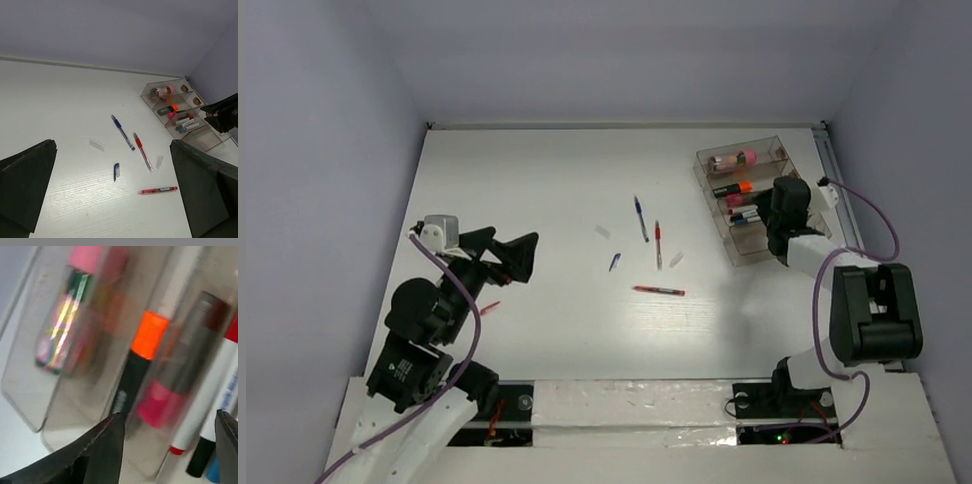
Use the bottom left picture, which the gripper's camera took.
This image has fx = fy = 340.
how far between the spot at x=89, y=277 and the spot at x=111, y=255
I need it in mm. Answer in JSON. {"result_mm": 26}
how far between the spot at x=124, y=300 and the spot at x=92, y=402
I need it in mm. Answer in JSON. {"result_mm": 97}
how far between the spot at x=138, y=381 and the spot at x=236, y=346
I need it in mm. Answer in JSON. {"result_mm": 84}
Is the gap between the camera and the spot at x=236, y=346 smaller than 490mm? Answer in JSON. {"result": true}
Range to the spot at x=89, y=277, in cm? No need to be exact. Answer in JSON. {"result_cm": 29}
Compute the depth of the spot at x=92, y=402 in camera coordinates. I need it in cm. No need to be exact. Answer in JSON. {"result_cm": 32}
